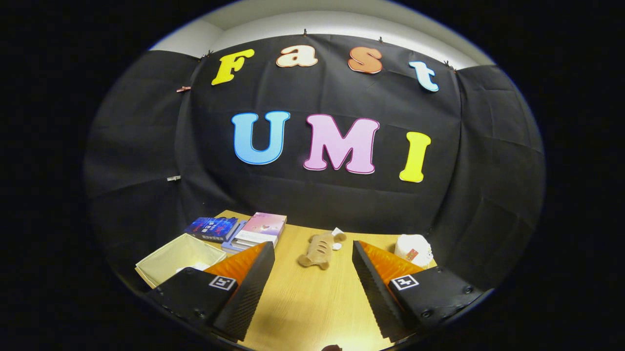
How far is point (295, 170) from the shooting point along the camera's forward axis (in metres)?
0.802

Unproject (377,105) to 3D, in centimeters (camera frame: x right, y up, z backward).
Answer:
(29.7, 43.3, -66.4)

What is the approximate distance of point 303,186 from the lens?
823 millimetres

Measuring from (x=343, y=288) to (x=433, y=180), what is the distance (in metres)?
0.781

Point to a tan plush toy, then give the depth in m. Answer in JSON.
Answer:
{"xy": [320, 249], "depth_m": 0.538}

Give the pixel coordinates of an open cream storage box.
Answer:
(168, 259)

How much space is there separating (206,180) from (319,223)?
0.804m

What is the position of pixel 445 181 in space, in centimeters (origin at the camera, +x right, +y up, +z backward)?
(76.1, 0.1, -72.8)

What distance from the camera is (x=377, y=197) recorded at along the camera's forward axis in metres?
0.799

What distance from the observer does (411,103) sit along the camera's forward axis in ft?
2.082

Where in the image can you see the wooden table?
[303, 311]

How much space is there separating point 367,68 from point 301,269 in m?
1.097

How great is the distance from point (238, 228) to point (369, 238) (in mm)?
625

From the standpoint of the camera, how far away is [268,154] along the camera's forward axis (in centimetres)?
78.8

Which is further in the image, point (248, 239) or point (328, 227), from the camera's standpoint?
point (328, 227)

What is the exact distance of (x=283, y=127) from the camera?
0.745 metres

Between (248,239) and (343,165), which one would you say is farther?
(343,165)

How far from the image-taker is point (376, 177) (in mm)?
771

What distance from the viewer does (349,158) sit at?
761 millimetres

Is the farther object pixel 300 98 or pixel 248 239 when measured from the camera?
pixel 300 98
